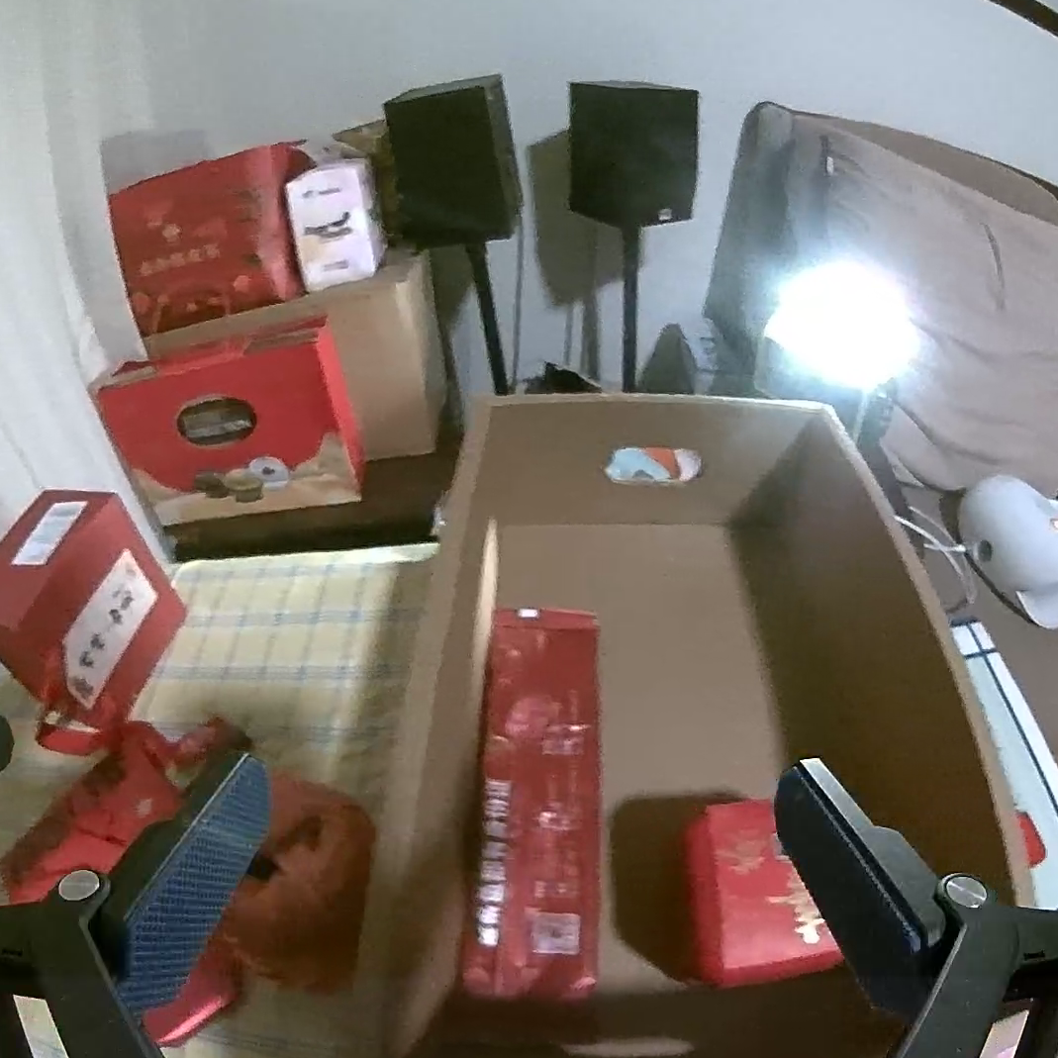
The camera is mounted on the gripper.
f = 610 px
- Set the gripper width for the long red box at (544, 806): how wide is it?
[1] 0.7 inches
[2] 2.1 inches
[3] 1.2 inches
[4] 0.4 inches
- 2
- So how far is the long red box at (544, 806) from the brown cardboard box at (866, 558)?
[1] 4.0 inches
[2] 8.5 inches
- 2
- the white helmet at (1024, 548) or the long red box at (544, 806) nearer to camera
[1] the long red box
[2] the white helmet
- 1
- Could you check which is nearer to the camera, the small red box at (752, 890) or the brown cardboard box at (866, 558)?
[1] the small red box
[2] the brown cardboard box
- 1
